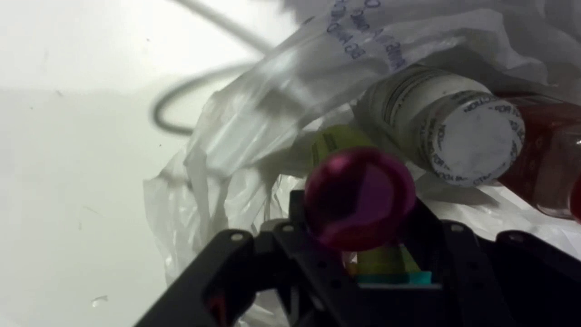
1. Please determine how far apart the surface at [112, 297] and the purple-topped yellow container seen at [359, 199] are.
Roughly 0.235 meters.
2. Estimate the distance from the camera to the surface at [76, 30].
Roughly 0.190 meters.
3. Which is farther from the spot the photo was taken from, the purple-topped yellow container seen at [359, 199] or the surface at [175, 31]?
The surface at [175, 31].
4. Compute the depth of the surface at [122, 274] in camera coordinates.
Roughly 0.262 meters.
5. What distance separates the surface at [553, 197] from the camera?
Roughly 0.149 meters.
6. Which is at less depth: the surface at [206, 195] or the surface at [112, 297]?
The surface at [206, 195].
